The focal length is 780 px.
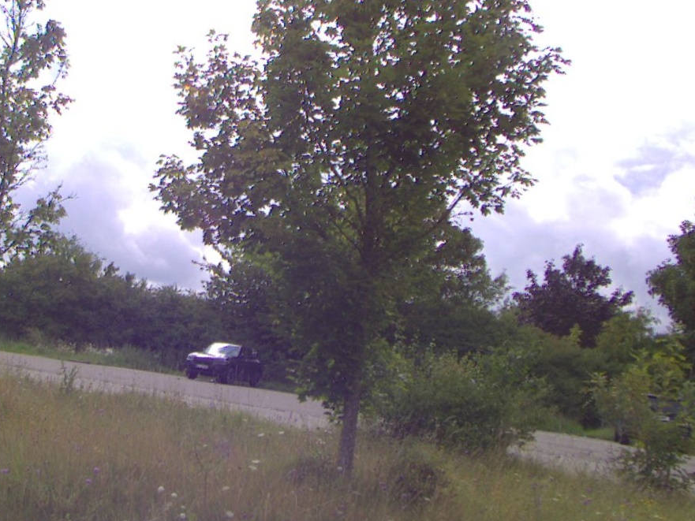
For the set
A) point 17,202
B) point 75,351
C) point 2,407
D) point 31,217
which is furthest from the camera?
point 75,351

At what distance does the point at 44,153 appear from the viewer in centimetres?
1108

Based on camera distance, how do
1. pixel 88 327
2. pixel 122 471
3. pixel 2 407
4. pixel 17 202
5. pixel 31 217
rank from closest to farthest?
pixel 122 471
pixel 2 407
pixel 31 217
pixel 17 202
pixel 88 327

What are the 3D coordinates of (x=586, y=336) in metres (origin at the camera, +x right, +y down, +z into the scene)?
(12.74, 4.13, 46.05)

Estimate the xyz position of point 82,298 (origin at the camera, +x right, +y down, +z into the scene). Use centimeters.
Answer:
(-1361, 177, 3858)

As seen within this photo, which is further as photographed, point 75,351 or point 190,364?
point 75,351

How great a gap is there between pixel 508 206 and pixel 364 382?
7.75 feet

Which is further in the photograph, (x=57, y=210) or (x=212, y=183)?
(x=57, y=210)

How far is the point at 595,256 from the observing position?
45.6 metres

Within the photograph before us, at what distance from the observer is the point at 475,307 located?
38534mm

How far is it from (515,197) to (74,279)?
113 feet

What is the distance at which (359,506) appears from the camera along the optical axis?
7602mm

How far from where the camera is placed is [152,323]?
38823mm

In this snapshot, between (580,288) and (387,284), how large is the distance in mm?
38857

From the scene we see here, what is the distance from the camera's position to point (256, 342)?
38.6 metres

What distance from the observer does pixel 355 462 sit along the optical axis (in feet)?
28.7

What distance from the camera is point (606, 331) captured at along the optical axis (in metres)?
38.5

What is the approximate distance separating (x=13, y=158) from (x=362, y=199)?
5.72m

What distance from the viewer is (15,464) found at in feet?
23.6

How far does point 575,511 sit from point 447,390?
467 cm

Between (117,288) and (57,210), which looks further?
(117,288)

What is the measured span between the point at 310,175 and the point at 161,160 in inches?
74.9

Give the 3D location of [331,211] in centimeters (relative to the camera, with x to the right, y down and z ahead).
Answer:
(-21, -53, 898)
